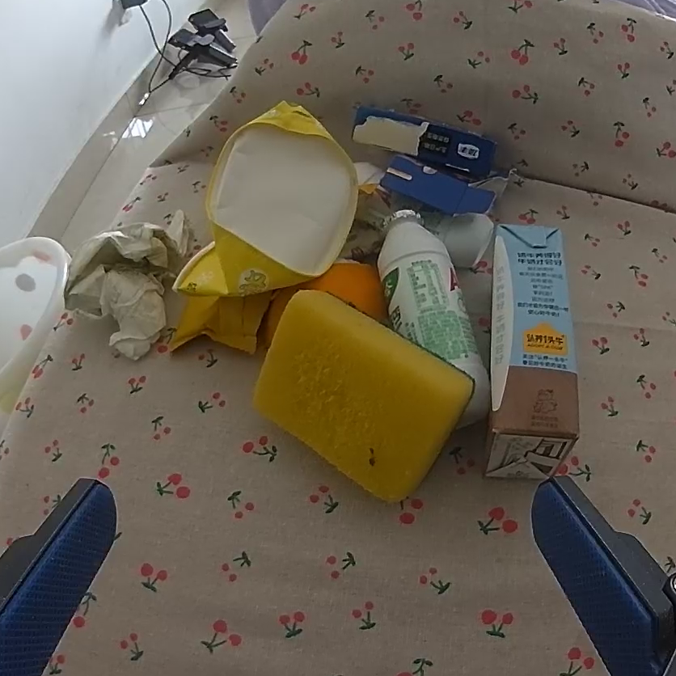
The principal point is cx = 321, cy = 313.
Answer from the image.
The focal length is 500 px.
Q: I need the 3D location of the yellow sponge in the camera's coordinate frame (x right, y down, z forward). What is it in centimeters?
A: (1.9, 2.5, 19.4)
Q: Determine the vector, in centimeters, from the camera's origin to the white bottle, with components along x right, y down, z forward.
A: (4.5, -2.9, 23.6)
